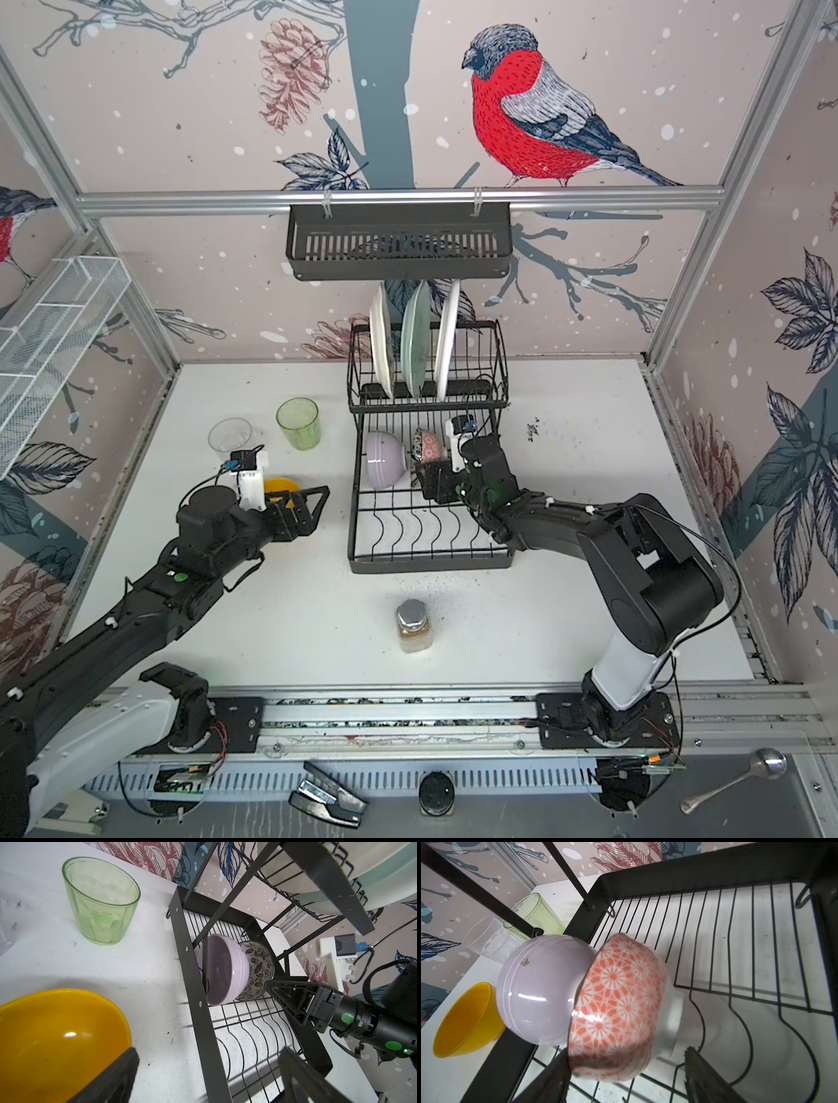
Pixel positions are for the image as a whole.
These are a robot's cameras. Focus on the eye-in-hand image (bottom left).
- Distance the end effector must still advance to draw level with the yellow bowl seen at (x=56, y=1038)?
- 5.0 cm
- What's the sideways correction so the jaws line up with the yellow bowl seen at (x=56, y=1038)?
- left: 16.0 cm
